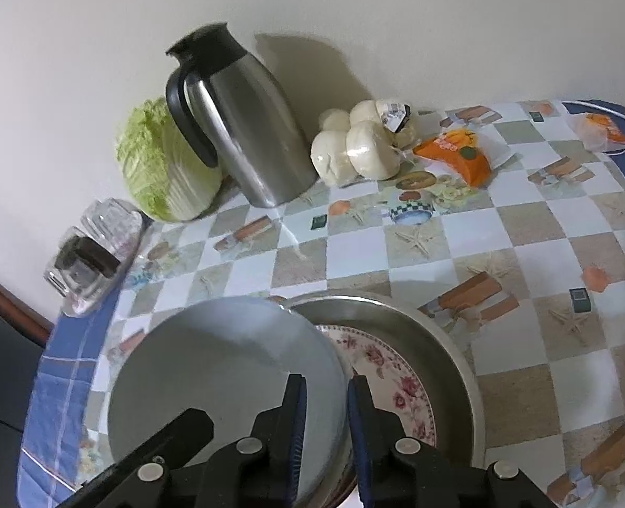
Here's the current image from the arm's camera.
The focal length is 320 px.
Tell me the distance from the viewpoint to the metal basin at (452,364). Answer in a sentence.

The depth of the metal basin at (452,364) is 18.8 centimeters.

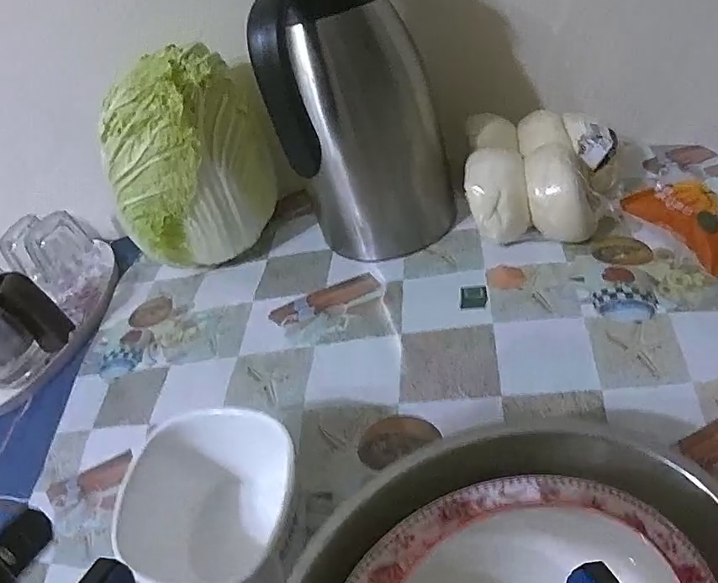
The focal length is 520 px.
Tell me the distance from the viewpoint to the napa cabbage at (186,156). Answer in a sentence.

The depth of the napa cabbage at (186,156) is 40.4 centimeters.

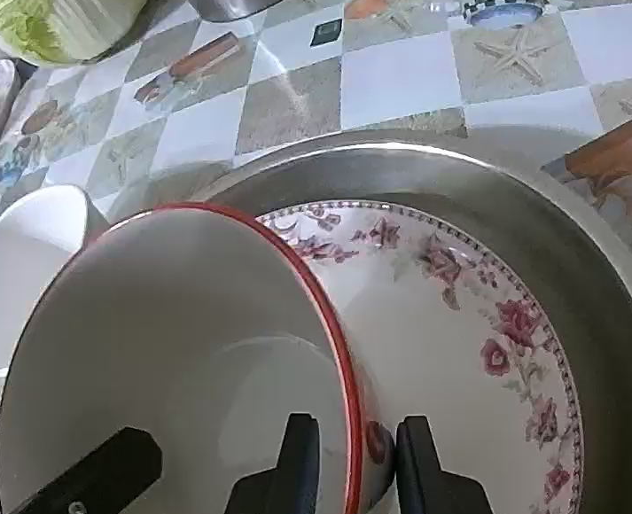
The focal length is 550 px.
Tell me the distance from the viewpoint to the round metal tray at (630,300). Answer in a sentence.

The depth of the round metal tray at (630,300) is 13.6 centimeters.

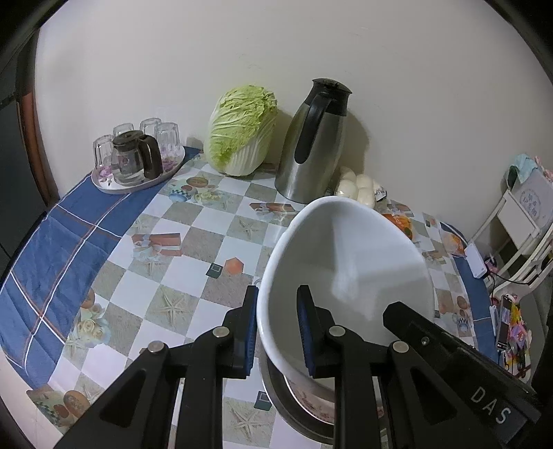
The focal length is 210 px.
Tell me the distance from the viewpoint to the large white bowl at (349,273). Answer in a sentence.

The depth of the large white bowl at (349,273) is 15.8 centimeters.

